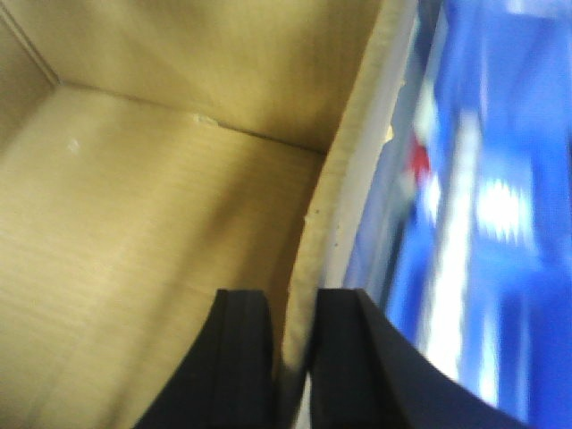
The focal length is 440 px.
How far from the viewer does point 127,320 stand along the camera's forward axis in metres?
0.285

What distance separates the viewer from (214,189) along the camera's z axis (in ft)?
1.069

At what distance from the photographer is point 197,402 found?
70mm

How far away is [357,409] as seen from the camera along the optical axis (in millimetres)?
73

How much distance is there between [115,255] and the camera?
0.305 m

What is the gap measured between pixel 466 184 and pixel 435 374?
0.484 metres

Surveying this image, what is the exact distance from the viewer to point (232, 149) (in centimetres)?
34.1

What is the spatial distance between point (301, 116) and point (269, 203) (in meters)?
0.066

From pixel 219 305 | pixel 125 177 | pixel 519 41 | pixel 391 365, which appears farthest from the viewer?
pixel 519 41

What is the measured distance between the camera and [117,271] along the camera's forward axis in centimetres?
30.0

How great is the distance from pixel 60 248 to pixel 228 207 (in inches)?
4.70

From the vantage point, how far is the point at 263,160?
13.23 inches

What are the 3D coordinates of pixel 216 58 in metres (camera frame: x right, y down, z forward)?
(-0.044, -0.092, 0.288)

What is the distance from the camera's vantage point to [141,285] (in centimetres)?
29.4

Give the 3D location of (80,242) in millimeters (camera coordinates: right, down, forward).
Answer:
(-142, 30, 312)

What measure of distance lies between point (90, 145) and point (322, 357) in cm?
31.9

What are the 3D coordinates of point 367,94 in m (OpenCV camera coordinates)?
(0.020, -0.026, 0.109)

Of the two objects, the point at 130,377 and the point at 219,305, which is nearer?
the point at 219,305

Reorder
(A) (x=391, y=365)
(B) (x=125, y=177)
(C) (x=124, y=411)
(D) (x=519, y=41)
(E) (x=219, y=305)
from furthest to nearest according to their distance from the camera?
(D) (x=519, y=41) > (B) (x=125, y=177) > (C) (x=124, y=411) > (E) (x=219, y=305) > (A) (x=391, y=365)

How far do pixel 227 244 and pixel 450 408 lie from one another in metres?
0.249

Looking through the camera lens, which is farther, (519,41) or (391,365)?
(519,41)

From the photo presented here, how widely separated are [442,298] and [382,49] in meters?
0.394
